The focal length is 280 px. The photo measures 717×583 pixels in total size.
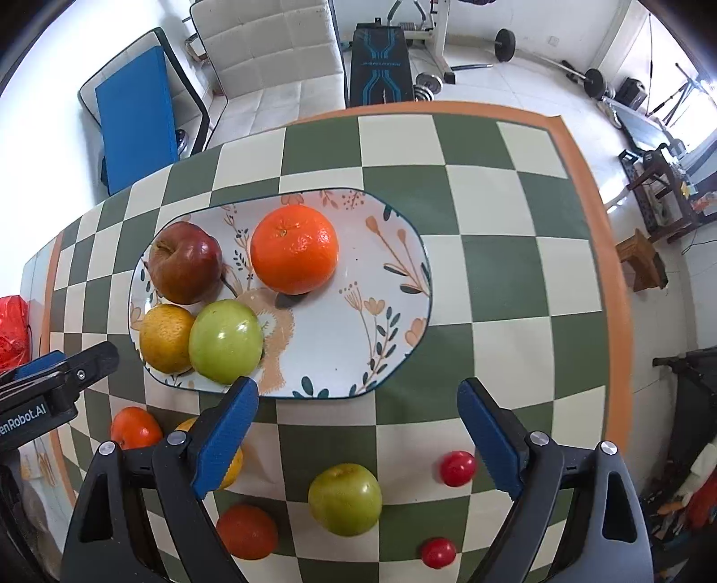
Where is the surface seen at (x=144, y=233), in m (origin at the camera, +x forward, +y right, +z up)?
(0.247, -0.250, 0.084)

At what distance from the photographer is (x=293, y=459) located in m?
0.197

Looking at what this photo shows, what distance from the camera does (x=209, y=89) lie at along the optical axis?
1.182 m

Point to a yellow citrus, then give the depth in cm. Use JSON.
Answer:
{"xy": [165, 339], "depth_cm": 16.3}

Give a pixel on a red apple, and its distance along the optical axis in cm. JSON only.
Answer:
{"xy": [186, 263], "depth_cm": 16.8}

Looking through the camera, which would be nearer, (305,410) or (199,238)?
(199,238)

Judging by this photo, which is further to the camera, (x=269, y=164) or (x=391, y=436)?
(x=269, y=164)

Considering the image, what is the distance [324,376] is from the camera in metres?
0.190

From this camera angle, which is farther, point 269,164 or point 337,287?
point 269,164

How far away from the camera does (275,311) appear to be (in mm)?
210

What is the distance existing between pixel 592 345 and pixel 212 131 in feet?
3.226

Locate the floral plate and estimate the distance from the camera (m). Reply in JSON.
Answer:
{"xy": [386, 287], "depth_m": 0.203}

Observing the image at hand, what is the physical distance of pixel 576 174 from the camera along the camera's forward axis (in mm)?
217

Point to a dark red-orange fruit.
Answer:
(247, 532)

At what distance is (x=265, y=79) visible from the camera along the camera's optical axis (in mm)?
620

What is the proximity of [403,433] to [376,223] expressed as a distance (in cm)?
16.2

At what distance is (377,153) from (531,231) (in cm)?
16.3

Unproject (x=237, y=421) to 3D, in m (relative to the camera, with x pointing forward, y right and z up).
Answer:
(0.089, -0.044, -0.043)

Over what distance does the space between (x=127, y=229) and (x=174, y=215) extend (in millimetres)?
91

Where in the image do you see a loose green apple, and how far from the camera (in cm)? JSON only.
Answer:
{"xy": [345, 499], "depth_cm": 14.7}

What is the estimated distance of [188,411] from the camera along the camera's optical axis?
0.210 meters

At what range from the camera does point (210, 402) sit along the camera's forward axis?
0.688 ft
